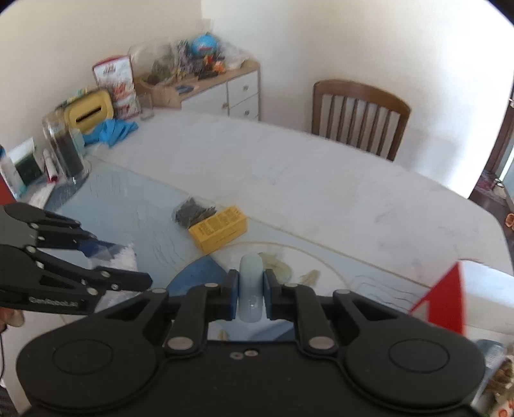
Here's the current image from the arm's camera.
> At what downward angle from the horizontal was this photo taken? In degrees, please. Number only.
44
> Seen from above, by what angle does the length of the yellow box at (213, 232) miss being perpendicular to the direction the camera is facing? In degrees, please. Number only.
38
